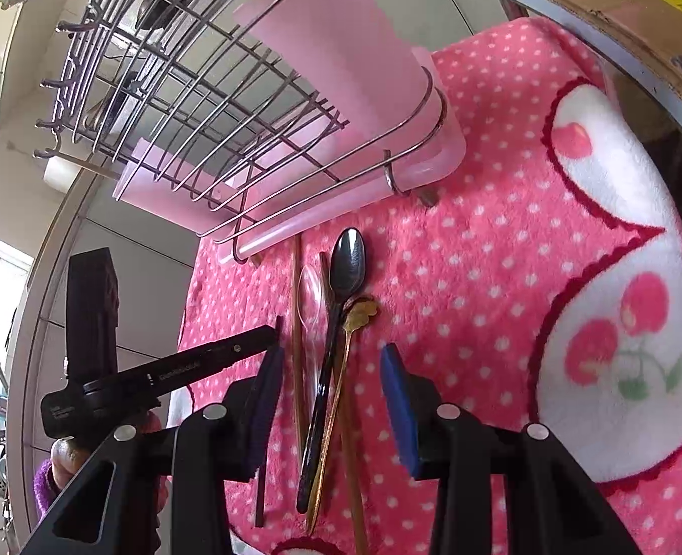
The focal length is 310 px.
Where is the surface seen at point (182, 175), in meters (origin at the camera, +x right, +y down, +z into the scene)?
(-0.144, -0.093, 0.245)

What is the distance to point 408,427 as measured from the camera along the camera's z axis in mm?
77

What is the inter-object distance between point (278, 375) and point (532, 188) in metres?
0.173

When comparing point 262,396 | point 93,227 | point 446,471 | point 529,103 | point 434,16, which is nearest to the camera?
point 446,471

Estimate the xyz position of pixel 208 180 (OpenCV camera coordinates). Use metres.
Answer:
(-0.127, -0.093, 0.268)

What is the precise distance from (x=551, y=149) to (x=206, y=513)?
0.235 meters

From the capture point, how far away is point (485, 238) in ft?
0.554

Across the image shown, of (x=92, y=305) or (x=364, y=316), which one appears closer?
(x=92, y=305)

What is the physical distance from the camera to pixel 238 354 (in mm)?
205

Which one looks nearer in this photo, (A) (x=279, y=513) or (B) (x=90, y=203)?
(A) (x=279, y=513)

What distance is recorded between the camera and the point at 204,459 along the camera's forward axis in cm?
6.0

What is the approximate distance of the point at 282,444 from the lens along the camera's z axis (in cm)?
21.2

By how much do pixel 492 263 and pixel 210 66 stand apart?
0.604 ft

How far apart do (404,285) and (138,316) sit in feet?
3.010

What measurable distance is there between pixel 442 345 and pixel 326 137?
0.613 ft

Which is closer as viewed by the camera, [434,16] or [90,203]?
[434,16]

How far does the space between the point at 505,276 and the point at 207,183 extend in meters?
0.261

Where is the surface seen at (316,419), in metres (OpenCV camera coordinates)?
(-0.016, 0.095, 0.192)

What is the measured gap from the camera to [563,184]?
143 mm

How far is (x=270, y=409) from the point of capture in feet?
0.309

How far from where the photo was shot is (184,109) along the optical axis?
0.836 meters

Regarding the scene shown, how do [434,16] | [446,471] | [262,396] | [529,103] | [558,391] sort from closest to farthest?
1. [446,471]
2. [262,396]
3. [558,391]
4. [529,103]
5. [434,16]

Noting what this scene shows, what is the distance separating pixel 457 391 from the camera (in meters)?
0.151
